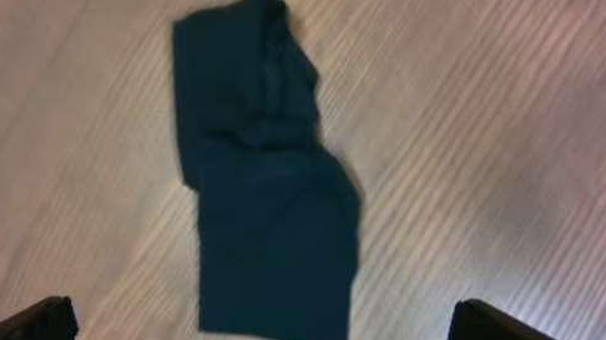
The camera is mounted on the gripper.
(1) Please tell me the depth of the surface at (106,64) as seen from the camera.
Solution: about 41.6 cm
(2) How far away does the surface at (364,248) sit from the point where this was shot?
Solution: about 38.0 cm
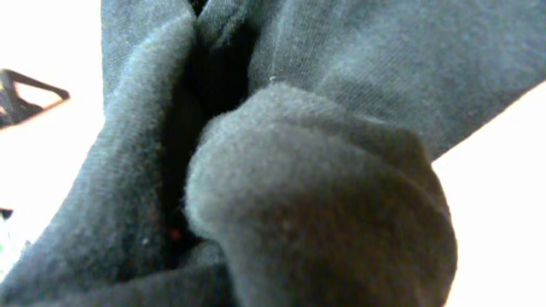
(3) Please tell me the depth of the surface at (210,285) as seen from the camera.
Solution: about 5.0 cm
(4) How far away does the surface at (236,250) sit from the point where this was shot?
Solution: about 5.2 cm
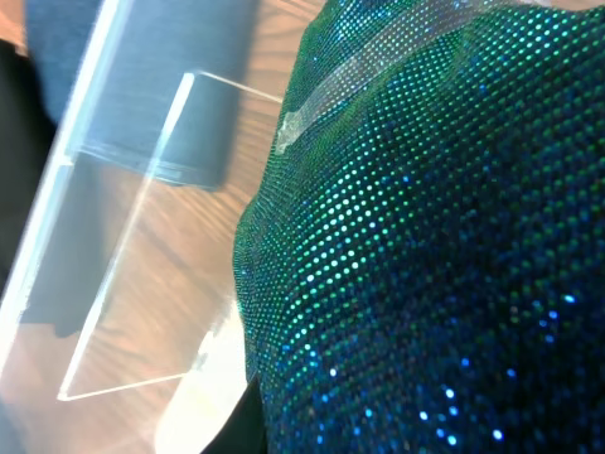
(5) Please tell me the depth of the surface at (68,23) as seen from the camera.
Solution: about 30.9 cm
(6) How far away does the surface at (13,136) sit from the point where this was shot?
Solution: about 32.3 cm
